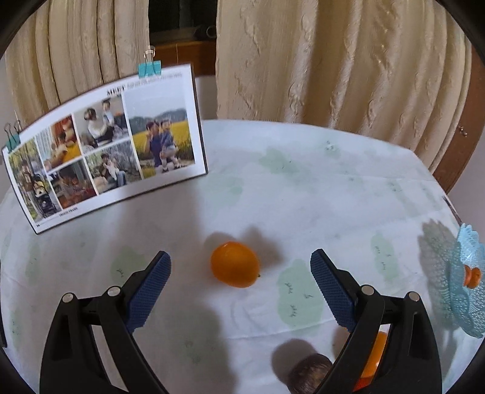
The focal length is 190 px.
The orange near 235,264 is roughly 41 millimeters across.
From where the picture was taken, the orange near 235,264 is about 134 millimeters away.
